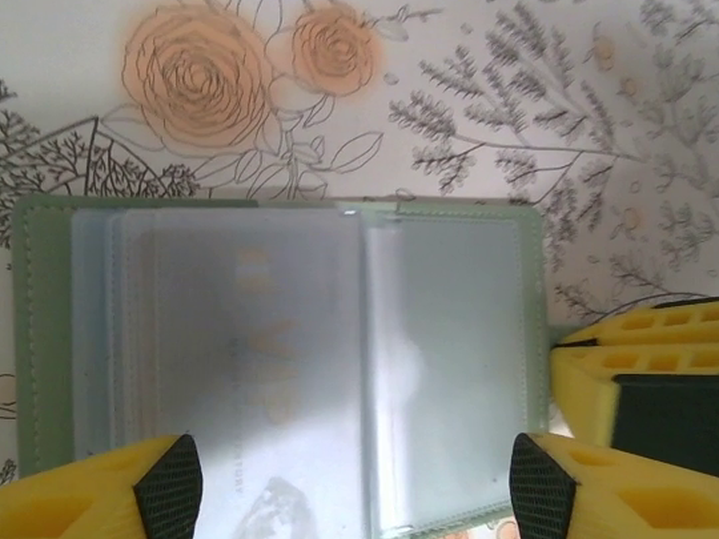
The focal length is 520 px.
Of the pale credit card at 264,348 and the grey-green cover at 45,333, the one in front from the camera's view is the grey-green cover.
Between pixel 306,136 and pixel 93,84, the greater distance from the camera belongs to pixel 306,136.
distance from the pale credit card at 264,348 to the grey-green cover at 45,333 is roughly 2 inches
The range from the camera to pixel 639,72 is 9 inches.
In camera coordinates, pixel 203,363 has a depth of 5 inches.
